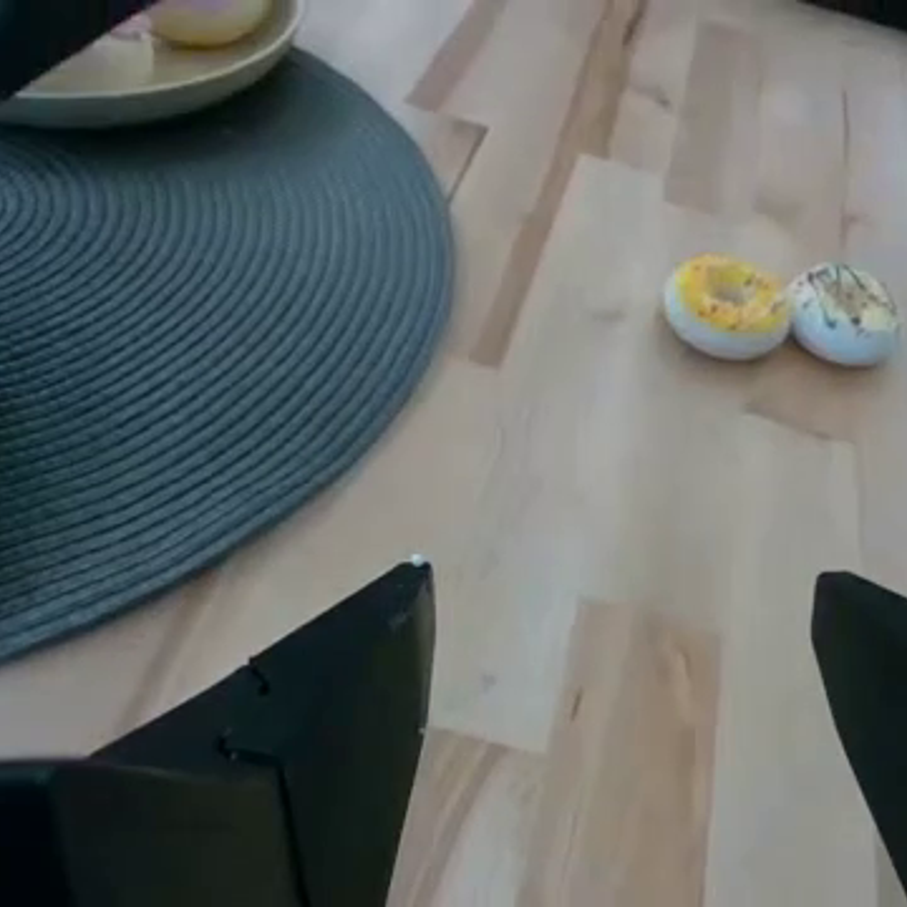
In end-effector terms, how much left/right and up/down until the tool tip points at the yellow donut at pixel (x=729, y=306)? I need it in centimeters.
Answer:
right by 5.1cm, then up by 0.6cm
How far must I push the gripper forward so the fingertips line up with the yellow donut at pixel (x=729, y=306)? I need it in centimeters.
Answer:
20.8cm
